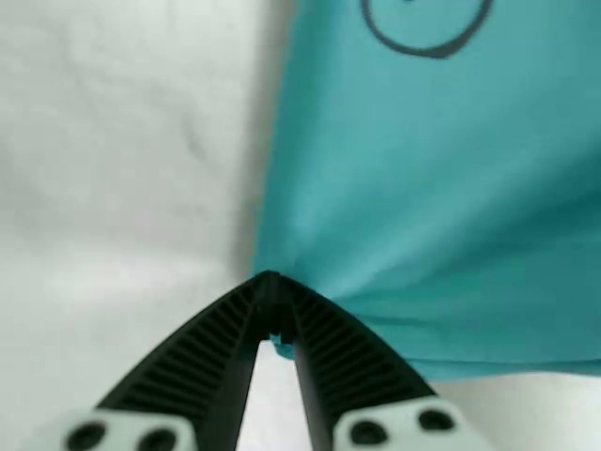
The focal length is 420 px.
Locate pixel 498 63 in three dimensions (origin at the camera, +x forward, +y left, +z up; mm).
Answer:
(115, -53, 44)

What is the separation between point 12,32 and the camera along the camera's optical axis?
108 millimetres

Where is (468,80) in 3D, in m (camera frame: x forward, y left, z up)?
(0.116, -0.046, 0.039)

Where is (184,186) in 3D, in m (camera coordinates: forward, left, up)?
(0.123, 0.033, 0.011)

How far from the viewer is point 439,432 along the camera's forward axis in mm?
75

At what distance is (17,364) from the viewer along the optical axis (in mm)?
138

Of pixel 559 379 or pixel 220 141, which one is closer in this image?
pixel 220 141

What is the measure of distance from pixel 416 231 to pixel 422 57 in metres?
0.048

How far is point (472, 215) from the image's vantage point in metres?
0.127

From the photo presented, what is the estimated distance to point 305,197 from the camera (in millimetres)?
122

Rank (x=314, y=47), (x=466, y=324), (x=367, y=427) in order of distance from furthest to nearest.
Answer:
(x=466, y=324) > (x=314, y=47) > (x=367, y=427)

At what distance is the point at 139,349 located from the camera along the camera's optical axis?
139 millimetres

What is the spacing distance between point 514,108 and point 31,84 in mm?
131

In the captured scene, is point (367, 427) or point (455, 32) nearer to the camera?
point (367, 427)

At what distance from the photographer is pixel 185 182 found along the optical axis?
0.123m

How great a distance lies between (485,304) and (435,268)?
0.071 feet

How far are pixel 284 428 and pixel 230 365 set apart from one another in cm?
7.4

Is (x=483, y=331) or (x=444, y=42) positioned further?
(x=483, y=331)

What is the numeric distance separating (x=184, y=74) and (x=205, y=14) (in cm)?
1.6

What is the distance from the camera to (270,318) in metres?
0.116

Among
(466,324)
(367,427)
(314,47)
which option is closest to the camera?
(367,427)

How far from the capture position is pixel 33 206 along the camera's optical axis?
0.123m

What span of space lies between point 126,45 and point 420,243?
3.87 inches
